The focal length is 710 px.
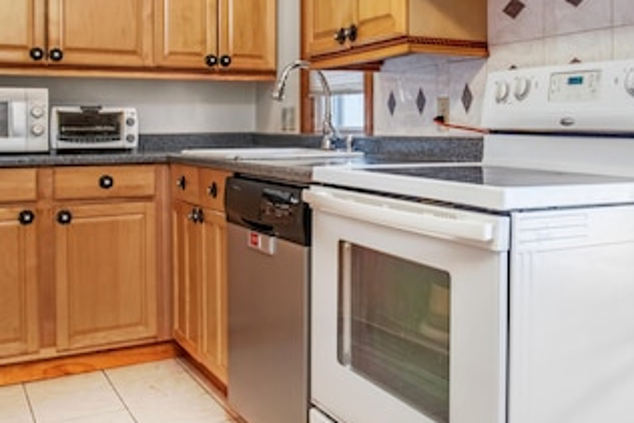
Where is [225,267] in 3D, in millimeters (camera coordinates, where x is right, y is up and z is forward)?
(-328, -198, 2678)

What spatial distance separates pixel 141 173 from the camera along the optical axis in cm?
327

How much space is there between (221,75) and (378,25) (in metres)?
1.59

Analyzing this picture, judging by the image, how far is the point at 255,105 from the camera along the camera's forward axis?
13.5 ft

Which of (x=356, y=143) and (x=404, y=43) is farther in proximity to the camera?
(x=356, y=143)

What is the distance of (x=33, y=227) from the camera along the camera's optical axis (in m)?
3.13

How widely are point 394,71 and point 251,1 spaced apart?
123 cm

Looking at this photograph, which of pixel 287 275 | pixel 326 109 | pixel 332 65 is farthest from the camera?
pixel 326 109

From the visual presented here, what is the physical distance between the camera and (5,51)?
322 cm

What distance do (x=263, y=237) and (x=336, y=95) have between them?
1.31 metres

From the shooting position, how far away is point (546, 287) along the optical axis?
4.18ft

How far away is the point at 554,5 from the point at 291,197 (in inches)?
36.8

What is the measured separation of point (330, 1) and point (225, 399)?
5.12 ft

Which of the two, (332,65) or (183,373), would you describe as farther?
(183,373)

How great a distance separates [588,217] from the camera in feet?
4.30

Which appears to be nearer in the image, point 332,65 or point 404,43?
point 404,43

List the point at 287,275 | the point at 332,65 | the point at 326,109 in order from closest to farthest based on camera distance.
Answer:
the point at 287,275
the point at 332,65
the point at 326,109

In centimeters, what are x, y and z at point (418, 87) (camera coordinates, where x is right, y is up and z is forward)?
(39, 47, 262)

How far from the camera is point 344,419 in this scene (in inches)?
71.1

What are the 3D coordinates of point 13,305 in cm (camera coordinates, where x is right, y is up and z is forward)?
(-125, -38, 314)

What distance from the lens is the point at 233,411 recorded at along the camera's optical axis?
2.62 meters

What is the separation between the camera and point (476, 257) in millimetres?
1281

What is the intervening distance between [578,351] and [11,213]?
250 cm
